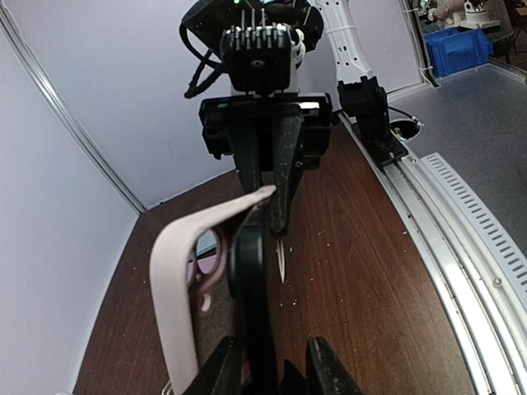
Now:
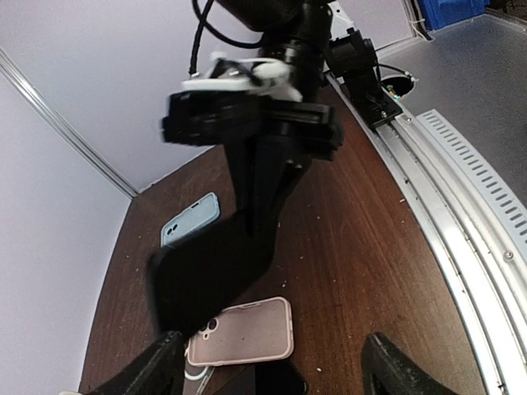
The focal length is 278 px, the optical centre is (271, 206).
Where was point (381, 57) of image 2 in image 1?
[391, 100]
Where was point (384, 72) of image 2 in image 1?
[392, 115]
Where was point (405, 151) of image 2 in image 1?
[409, 189]
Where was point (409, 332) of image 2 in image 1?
[409, 347]
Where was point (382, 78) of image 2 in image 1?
[390, 121]
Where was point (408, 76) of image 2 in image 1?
[415, 121]
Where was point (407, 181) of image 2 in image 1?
[409, 216]
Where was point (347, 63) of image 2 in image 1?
[360, 106]
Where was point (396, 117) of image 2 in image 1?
[402, 158]
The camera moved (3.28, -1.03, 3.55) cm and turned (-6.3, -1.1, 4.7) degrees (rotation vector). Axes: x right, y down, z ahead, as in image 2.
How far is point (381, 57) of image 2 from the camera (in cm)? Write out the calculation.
Match in image 1: (391, 100)
Lens distortion: too large to triangulate
Depth by eye ≈ 58.3 cm
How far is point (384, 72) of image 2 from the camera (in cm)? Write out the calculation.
Match in image 1: (392, 115)
Lens distortion: too large to triangulate
Depth by eye ≈ 53.5 cm
